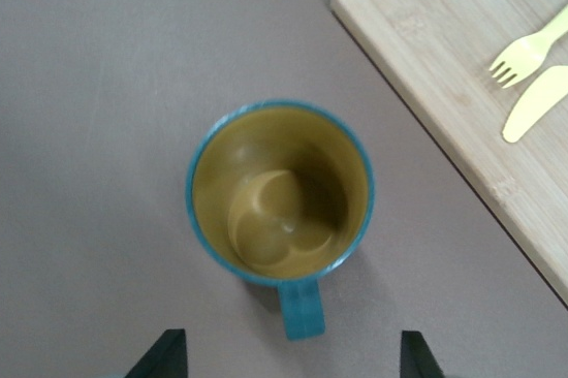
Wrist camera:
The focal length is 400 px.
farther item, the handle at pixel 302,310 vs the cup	cup
